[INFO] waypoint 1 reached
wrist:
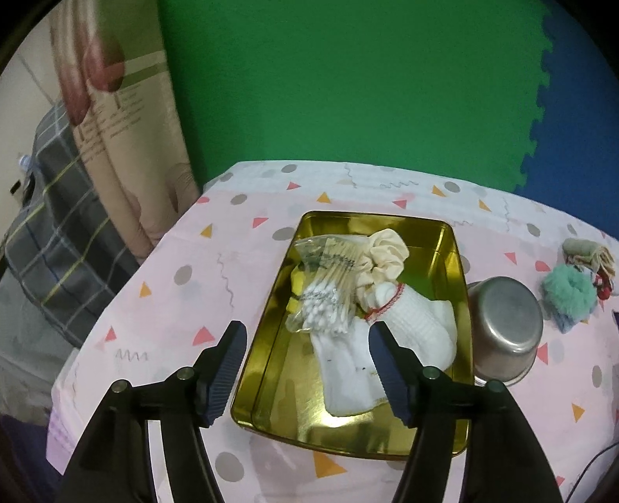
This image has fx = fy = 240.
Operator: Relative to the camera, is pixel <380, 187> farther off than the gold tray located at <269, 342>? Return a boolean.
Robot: True
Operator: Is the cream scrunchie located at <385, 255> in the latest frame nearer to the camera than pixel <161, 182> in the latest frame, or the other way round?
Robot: Of pixel <161, 182> in the latest frame and the cream scrunchie located at <385, 255> in the latest frame, the shallower in depth is the cream scrunchie located at <385, 255> in the latest frame.
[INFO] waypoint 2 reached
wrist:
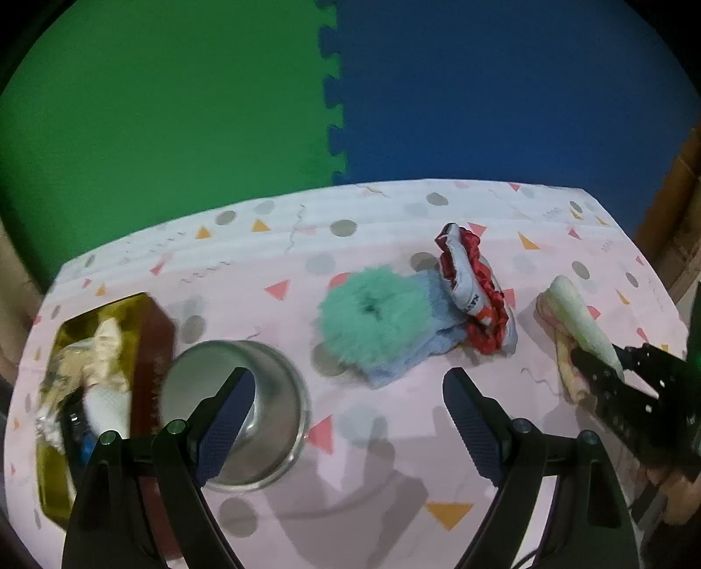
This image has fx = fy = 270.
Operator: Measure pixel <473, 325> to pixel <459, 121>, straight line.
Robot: The distance of pixel <473, 325> from pixel <459, 121> is about 31.5 centimeters.
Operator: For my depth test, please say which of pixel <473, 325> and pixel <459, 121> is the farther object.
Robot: Of pixel <473, 325> and pixel <459, 121>, the more remote from the camera is pixel <459, 121>.
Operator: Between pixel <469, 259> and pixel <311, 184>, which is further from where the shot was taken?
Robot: Of the pair pixel <311, 184> and pixel <469, 259>, the one farther out is pixel <311, 184>.
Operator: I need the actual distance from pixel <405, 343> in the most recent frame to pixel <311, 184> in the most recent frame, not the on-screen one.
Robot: Measured point to point, pixel <405, 343> in the most recent frame and pixel <311, 184> in the most recent frame are 29.7 centimeters apart.
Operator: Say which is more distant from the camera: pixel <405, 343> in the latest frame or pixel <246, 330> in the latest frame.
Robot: Checking pixel <405, 343> in the latest frame against pixel <246, 330> in the latest frame, the farther from the camera turns out to be pixel <246, 330> in the latest frame.
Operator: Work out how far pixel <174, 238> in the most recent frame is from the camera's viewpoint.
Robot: Along the camera's viewing axis, pixel <174, 238> in the most recent frame is 32.7 centimeters out.
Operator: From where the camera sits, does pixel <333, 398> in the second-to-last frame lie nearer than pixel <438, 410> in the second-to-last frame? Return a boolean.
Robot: False
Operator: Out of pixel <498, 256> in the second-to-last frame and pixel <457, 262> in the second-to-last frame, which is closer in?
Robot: Out of pixel <498, 256> in the second-to-last frame and pixel <457, 262> in the second-to-last frame, closest to the camera is pixel <457, 262> in the second-to-last frame.
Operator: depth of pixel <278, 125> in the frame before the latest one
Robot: Looking through the camera, pixel <278, 125> in the frame before the latest one is about 45.4 centimeters away.
